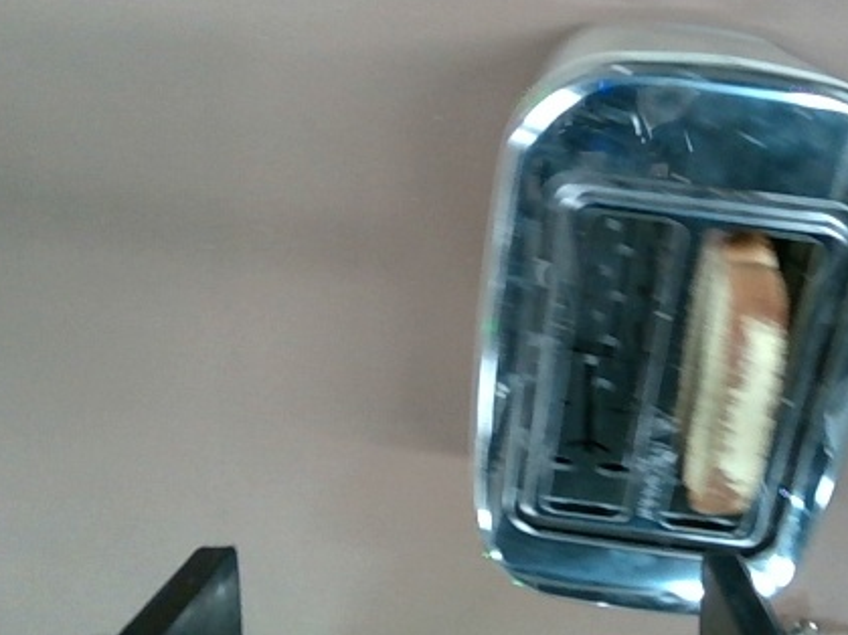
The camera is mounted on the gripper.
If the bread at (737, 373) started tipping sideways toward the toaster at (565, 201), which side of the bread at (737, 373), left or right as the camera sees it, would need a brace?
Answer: left
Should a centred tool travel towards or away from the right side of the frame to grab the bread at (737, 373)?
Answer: towards
